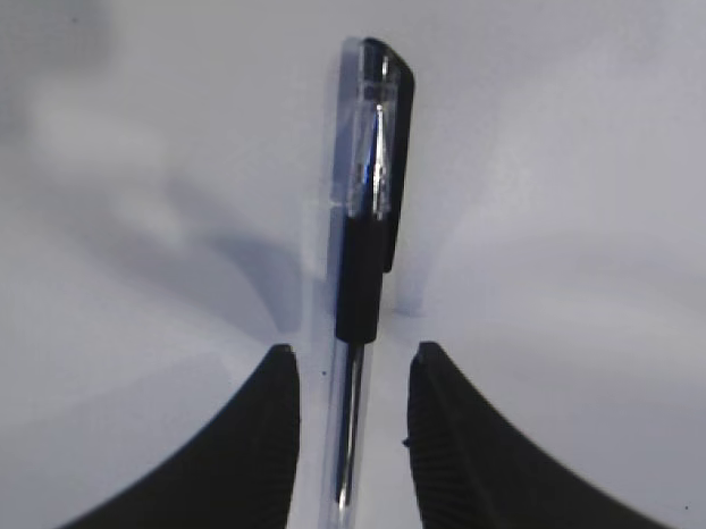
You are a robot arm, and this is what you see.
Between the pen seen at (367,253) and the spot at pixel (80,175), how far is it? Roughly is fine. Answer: 7 cm
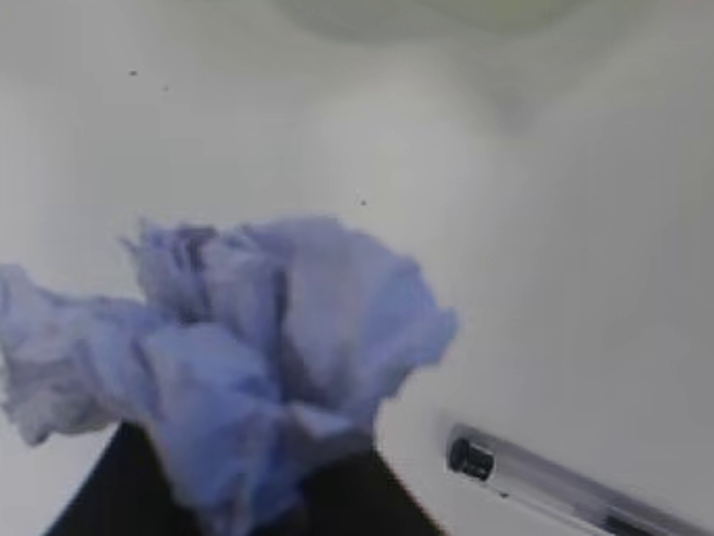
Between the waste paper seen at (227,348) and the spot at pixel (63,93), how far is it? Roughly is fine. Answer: 17 cm
